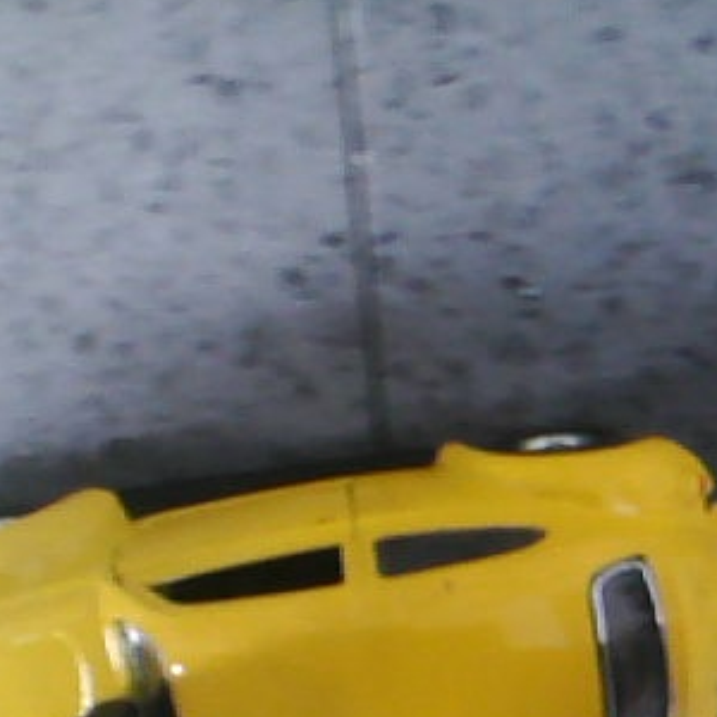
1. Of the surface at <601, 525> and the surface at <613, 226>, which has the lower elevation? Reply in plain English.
The surface at <613, 226> is lower.
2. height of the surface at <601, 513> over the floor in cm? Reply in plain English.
Its height is 3.2 cm.
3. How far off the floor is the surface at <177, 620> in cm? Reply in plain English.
Its height is 3.6 cm.
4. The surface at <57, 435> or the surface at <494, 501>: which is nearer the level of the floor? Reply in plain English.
It's the surface at <57, 435>.
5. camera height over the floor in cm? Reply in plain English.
The camera is at 14.5 cm.
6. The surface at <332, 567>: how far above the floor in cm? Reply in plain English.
It's 3.5 cm up.
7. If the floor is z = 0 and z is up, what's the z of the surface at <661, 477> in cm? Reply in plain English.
Its height is 2.9 cm.
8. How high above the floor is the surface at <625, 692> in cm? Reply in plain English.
It's 3.9 cm up.
